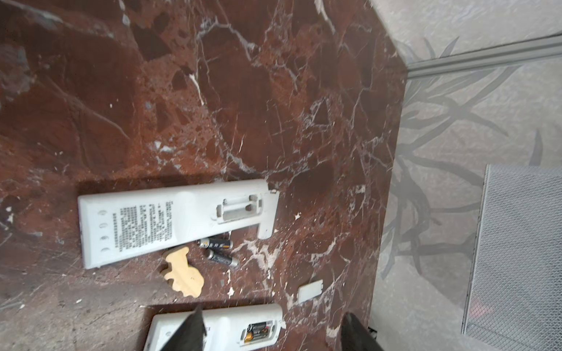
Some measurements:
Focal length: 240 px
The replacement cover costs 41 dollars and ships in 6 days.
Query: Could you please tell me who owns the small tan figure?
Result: I'm sorry, but the photo can't show who owns it.
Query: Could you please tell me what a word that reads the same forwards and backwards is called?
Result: It is called a palindrome.
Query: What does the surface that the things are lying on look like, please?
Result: It is a shiny reddish-brown surface with a marble-like pattern of pale veins.
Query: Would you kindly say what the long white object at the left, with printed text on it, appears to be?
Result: The back of a remote control.
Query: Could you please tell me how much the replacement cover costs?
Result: The replacement cover costs 41 dollars.
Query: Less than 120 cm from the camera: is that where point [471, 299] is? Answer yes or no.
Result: yes
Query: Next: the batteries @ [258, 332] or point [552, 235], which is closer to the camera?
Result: the batteries @ [258, 332]
